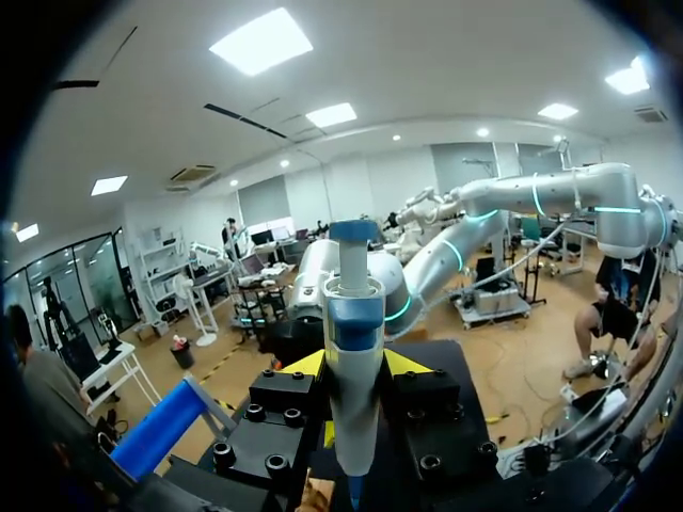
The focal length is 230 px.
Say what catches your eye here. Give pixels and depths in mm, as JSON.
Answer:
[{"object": "pipette", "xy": [353, 353], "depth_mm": 88}]

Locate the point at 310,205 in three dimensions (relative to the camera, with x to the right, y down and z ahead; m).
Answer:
(-1.053, -1.523, 5.406)

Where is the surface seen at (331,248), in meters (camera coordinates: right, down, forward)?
(-0.043, -0.038, 0.454)

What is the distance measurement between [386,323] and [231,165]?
4.417 m

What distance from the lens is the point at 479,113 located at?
8.661 ft

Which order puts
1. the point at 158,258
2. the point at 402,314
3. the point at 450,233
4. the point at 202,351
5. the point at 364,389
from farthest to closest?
the point at 158,258 → the point at 202,351 → the point at 450,233 → the point at 402,314 → the point at 364,389

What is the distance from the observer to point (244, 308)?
2644 millimetres

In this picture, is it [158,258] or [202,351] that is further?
[158,258]

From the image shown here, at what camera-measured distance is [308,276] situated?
1.284ft

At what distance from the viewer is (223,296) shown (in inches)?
168.62

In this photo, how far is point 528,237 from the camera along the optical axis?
6.207ft

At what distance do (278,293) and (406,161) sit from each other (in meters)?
4.013

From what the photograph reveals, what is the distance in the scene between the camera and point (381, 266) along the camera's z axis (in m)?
0.382

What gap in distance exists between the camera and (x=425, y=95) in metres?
2.196

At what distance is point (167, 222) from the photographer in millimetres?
3535

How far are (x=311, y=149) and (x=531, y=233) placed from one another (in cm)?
378.6

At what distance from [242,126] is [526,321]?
390.5 centimetres

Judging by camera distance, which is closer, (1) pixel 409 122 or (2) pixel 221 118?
(2) pixel 221 118
